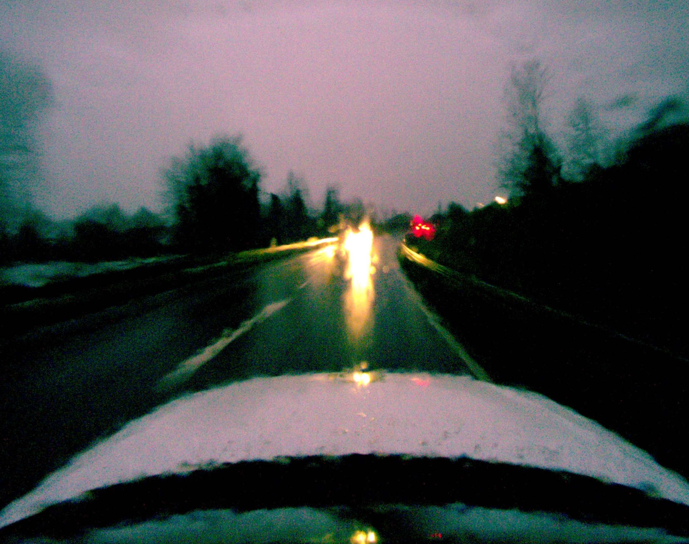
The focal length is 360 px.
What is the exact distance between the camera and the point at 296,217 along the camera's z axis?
38466 mm

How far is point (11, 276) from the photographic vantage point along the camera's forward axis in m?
20.1

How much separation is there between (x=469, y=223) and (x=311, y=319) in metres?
24.9

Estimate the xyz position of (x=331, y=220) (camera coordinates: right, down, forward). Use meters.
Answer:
(-1.90, -7.57, 53.04)

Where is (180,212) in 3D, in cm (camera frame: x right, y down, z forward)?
(-1951, -707, 4318)

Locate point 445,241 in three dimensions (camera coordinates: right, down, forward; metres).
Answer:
(8.62, -2.55, 30.39)

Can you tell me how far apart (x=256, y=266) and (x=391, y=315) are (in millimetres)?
11762

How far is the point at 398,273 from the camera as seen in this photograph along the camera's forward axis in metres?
14.0

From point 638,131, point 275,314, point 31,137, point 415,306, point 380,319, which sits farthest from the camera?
point 638,131

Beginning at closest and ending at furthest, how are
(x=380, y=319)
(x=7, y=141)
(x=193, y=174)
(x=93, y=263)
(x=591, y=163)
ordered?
(x=380, y=319) < (x=7, y=141) < (x=591, y=163) < (x=93, y=263) < (x=193, y=174)

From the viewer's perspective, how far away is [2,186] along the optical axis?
32.3ft

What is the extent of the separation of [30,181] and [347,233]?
4172 centimetres

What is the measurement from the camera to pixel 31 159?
881cm

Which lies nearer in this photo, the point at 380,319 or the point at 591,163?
the point at 380,319

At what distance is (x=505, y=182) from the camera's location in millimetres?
31955

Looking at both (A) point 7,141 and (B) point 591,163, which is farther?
(B) point 591,163

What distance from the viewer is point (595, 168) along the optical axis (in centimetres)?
1827

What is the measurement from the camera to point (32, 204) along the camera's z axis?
9512mm

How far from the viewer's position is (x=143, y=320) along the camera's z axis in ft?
22.3

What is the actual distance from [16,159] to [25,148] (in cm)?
35

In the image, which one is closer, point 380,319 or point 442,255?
point 380,319

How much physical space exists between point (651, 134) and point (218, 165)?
22.3m

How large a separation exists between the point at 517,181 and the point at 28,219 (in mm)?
30333
